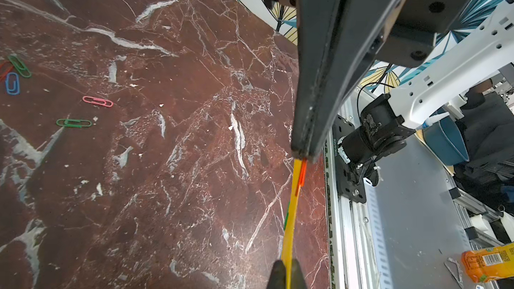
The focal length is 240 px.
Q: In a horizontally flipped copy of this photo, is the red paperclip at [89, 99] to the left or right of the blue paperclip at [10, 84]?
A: Left.
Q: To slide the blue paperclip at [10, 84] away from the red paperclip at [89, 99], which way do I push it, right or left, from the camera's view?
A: Left.
